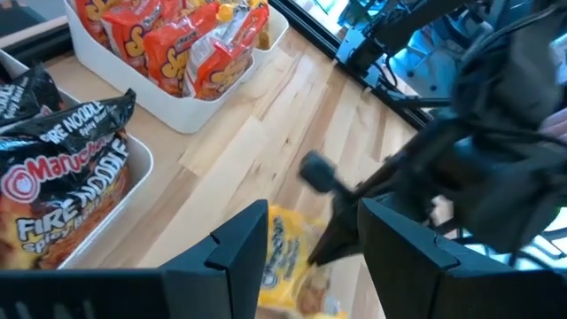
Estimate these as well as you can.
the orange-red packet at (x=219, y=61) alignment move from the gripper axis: Left: 7.9 centimeters / up: 5.2 centimeters.
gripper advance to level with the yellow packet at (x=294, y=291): 15.2 centimeters.
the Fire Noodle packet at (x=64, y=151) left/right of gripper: Left.
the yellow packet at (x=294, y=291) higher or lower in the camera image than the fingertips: Lower.
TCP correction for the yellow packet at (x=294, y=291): Left: 0.2 centimeters / down: 18.6 centimeters.
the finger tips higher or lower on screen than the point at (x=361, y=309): Higher.
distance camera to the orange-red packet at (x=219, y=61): 28.8 centimeters.
